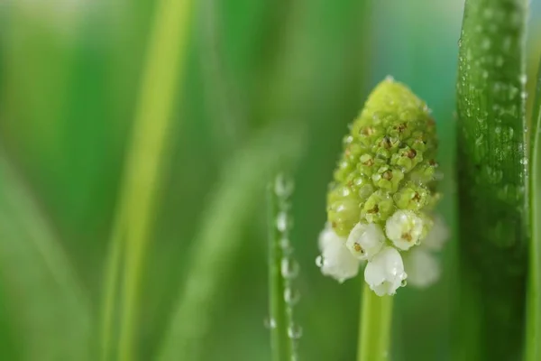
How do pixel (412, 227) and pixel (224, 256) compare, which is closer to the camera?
Pixel (412, 227)
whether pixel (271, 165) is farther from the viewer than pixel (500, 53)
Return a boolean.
True
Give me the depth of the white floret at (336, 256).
10.5 cm
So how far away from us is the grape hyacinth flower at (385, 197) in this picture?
10.0 cm
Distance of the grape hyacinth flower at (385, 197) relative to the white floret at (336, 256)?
0.9 cm
